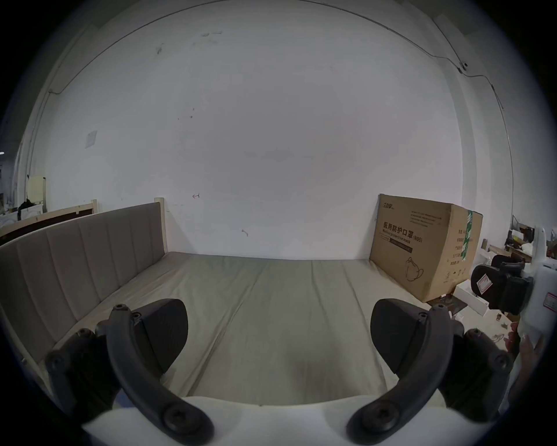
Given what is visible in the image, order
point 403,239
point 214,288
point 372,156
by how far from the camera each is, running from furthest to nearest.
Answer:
point 372,156 > point 403,239 > point 214,288

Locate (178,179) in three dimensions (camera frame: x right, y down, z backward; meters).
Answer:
(-0.674, -0.300, -0.950)

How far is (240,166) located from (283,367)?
1.003m

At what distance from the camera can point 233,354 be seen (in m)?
0.361

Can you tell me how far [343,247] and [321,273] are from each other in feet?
1.062

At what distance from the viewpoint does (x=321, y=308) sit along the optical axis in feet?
1.956

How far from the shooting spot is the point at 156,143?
2.885ft

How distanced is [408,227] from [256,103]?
1.202m

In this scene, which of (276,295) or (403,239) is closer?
(276,295)

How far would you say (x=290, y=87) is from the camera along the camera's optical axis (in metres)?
0.860

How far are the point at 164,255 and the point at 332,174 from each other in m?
1.259

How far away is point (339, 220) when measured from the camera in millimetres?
1070

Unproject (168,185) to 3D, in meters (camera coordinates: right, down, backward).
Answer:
(-0.756, -0.265, -0.952)

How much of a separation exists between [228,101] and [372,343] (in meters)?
1.439

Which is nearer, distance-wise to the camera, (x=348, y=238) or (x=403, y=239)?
(x=403, y=239)

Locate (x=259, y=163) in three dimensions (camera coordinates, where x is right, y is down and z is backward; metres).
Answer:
(-0.117, -0.371, -0.966)

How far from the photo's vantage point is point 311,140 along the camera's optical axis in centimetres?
95.1

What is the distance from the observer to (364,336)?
0.429 meters

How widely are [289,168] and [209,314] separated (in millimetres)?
878

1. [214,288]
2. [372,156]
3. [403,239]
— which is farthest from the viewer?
[372,156]

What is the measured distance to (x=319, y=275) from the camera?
0.876 metres

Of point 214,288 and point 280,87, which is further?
point 280,87

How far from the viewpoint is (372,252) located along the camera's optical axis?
3.686 feet
